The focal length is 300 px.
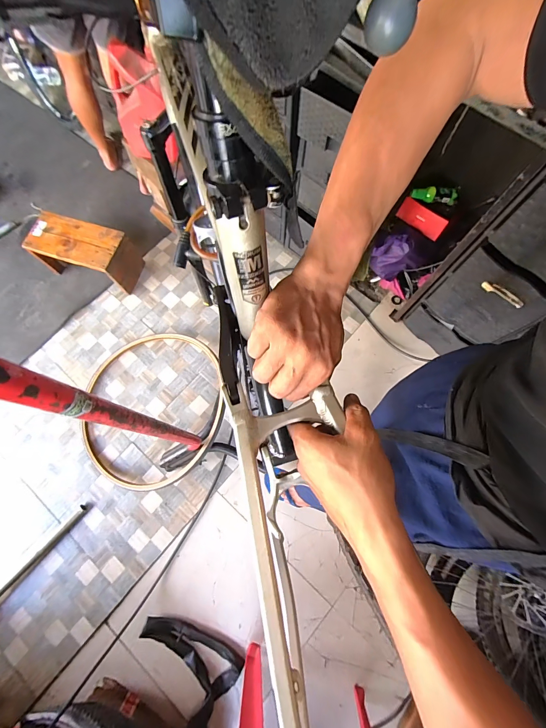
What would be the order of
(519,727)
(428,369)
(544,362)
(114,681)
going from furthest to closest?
(114,681)
(428,369)
(544,362)
(519,727)

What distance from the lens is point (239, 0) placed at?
10.7 centimetres

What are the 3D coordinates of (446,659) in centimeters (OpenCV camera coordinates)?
(11.1, 18.9, 19.3)

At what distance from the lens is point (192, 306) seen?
1.442 metres

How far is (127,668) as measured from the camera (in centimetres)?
103.3

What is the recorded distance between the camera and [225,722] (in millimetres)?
1037

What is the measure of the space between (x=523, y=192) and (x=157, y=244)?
4.762 feet

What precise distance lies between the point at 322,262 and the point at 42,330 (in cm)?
155.3

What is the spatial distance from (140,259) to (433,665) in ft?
5.326

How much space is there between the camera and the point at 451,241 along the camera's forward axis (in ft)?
4.105

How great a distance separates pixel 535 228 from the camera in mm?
702

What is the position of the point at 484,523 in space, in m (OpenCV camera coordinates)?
(0.271, 0.205, 0.387)

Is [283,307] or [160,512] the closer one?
[283,307]

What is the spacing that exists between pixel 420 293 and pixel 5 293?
1.817 metres

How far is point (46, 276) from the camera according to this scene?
4.770 feet

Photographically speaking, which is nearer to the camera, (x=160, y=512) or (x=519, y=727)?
(x=519, y=727)

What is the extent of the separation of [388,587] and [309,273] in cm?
25.7

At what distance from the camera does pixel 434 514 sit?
1.442 ft

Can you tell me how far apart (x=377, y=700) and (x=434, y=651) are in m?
1.298

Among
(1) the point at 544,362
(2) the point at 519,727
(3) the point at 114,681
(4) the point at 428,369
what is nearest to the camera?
(2) the point at 519,727

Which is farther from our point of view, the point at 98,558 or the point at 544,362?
the point at 98,558

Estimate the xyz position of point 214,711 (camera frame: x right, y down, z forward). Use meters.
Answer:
(-0.204, 1.209, 1.051)

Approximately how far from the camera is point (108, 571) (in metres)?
1.127
